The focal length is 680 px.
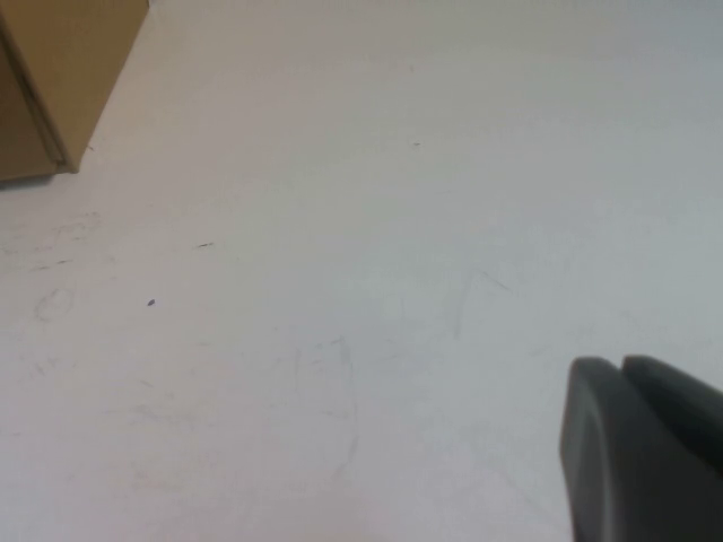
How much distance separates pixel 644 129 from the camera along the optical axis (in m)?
0.427

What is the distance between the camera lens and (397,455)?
0.887ft

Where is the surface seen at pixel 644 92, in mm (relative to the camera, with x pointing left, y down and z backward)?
(-197, -130, -461)

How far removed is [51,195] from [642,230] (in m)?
0.361

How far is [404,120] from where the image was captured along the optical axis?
472mm

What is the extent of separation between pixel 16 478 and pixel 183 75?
385 millimetres

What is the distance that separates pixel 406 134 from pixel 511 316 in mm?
184

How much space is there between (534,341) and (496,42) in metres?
0.328

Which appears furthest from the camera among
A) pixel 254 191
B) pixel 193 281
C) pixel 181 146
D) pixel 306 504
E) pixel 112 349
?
pixel 181 146

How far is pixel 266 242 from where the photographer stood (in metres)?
0.386

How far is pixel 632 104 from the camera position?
1.482 ft

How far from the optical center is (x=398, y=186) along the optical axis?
41.1 centimetres

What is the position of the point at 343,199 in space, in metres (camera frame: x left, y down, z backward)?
(0.004, -0.052, -0.409)

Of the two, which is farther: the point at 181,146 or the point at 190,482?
the point at 181,146

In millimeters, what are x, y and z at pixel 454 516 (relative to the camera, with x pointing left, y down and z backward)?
(-37, 84, -248)

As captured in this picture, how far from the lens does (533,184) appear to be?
397 mm

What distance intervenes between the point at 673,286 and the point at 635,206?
65 mm

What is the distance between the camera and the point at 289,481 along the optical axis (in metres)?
0.267

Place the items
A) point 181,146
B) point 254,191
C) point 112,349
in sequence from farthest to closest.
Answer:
1. point 181,146
2. point 254,191
3. point 112,349

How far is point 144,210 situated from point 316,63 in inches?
8.43

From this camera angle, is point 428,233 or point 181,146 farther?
point 181,146

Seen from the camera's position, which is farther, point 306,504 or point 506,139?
point 506,139

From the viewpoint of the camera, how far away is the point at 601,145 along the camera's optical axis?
419 millimetres
